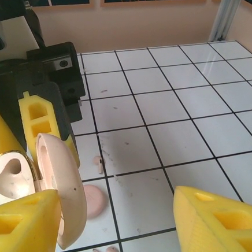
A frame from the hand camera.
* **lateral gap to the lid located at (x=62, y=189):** 2.2cm to the left
